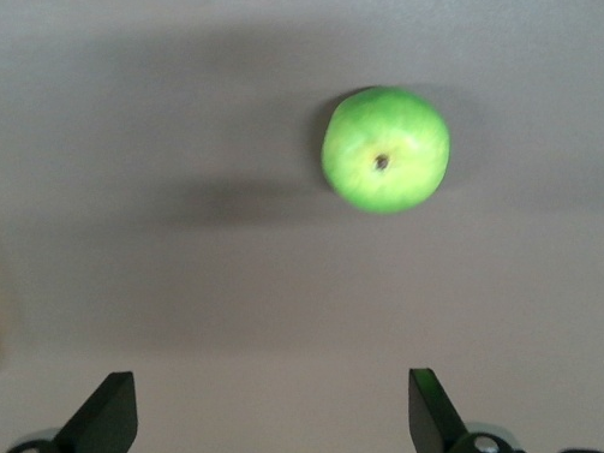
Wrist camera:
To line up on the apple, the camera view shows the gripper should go up.
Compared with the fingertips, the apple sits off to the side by 0.060 meters to the right.
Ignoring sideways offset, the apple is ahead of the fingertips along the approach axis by 0.114 meters.
